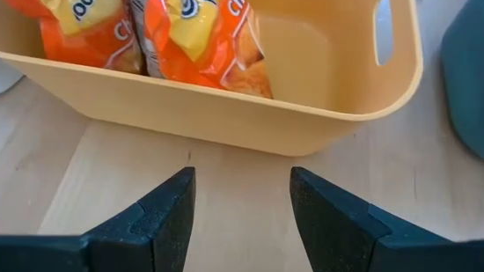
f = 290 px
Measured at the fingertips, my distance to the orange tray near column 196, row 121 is 5 centimeters.
